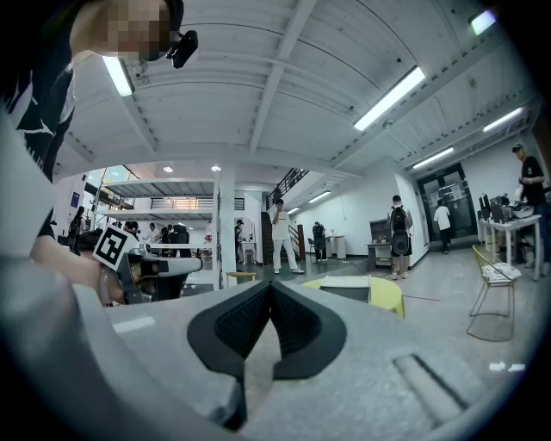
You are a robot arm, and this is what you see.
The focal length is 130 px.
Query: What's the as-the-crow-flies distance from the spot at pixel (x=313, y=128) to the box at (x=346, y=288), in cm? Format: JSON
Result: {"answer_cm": 248}
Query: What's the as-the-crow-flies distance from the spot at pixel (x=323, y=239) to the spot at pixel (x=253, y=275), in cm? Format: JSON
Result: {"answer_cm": 293}
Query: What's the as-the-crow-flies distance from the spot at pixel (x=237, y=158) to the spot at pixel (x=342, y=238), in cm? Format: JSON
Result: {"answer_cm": 373}
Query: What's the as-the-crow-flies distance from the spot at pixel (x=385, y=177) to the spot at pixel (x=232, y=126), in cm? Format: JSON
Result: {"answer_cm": 379}
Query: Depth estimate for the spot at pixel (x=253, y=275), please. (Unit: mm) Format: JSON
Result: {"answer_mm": 1419}
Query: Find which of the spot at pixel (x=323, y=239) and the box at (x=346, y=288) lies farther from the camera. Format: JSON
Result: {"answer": "spot at pixel (x=323, y=239)"}
